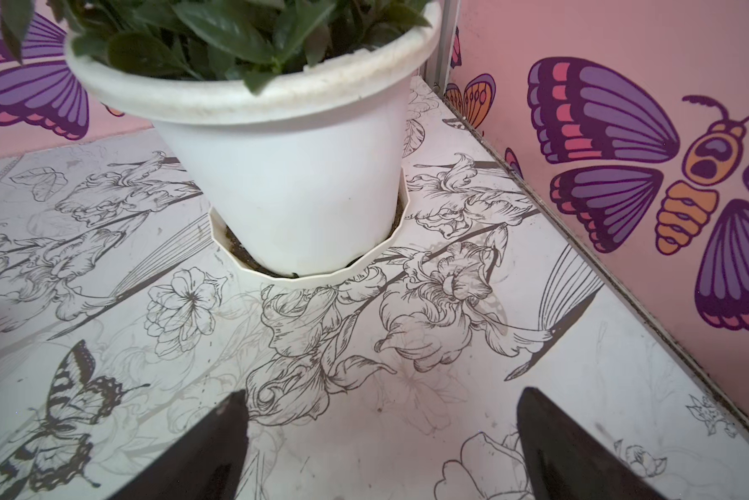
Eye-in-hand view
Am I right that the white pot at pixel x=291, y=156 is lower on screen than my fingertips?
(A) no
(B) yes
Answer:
(A)
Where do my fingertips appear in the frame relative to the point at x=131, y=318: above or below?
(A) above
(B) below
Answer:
(B)
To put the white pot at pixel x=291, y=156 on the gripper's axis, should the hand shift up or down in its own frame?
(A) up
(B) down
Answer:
(A)
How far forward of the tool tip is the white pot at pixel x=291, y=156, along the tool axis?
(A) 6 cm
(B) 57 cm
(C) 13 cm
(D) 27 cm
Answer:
(A)
